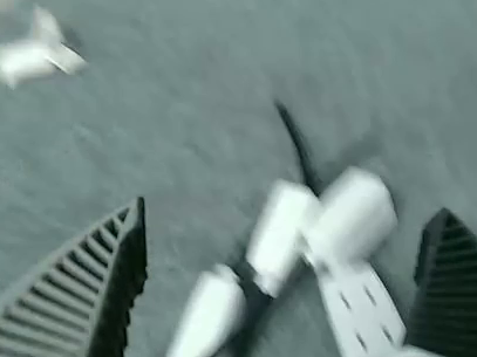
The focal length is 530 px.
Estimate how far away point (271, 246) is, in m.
0.27
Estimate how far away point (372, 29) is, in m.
0.40
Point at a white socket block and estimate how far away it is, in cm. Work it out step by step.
Pixel: (356, 218)
Edges: (309, 261), (385, 185)
Apparent size = √((385 − 309)² + (261 − 185)²) = 107 px
True size ≈ 5.8 cm
Distance from the camera = focal length × true size / apparent size = 530 × 5.8 / 107 = 28.7 cm
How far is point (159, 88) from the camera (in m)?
0.40
